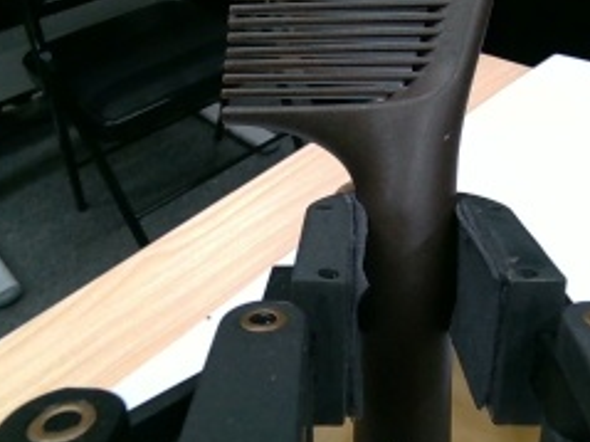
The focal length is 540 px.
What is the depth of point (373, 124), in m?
0.097
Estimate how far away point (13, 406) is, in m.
0.277
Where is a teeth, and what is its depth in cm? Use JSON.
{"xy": [336, 3], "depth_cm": 9.8}
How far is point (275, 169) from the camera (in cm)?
42.5
